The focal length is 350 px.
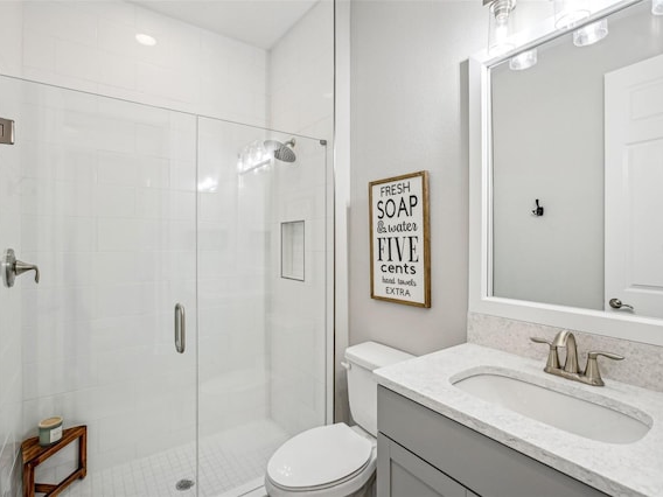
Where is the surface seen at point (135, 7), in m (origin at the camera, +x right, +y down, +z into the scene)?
(-1.12, -1.38, 1.99)

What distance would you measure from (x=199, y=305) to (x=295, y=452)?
2.80 feet

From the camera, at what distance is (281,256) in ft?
6.46

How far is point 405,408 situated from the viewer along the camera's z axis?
927 mm

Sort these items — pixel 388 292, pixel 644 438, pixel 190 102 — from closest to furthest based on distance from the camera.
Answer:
pixel 644 438 < pixel 388 292 < pixel 190 102

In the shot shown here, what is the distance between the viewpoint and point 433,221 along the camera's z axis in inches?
57.4

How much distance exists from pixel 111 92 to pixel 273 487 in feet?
6.95

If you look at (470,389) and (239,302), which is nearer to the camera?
(470,389)

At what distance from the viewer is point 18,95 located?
54.8 inches

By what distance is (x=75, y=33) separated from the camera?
1832mm

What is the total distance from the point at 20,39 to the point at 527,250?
239 cm

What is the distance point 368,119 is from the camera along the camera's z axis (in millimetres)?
1807

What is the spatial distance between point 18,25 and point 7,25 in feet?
0.86

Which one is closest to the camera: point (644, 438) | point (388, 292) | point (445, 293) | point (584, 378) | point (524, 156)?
point (644, 438)

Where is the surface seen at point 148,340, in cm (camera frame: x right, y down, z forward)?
(-97, 48, 184)

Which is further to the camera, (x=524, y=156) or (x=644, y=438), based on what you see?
(x=524, y=156)

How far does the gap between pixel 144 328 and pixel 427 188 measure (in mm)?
1585

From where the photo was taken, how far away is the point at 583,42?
1038mm

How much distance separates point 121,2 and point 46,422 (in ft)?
7.22

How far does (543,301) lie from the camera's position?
1117 mm

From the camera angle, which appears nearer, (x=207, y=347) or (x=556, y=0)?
(x=556, y=0)

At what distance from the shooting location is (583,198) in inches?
41.3

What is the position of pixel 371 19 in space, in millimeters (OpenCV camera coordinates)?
(206, -1176, 1788)
